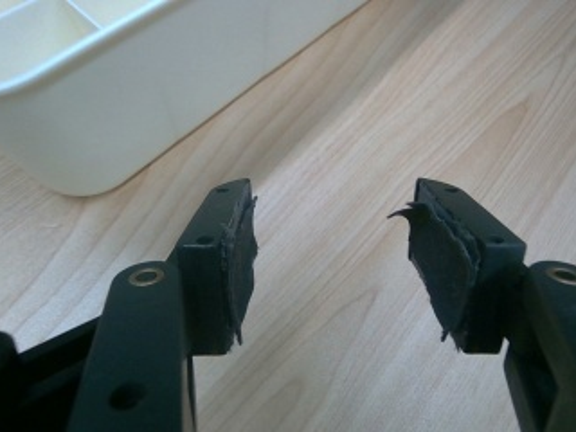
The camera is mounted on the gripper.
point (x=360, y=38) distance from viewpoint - 0.227 metres.
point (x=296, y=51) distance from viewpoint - 0.214 metres.
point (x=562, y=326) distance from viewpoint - 0.058 metres.
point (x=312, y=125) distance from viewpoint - 0.200 metres.
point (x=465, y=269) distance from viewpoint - 0.079 metres.
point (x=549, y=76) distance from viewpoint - 0.222 metres.
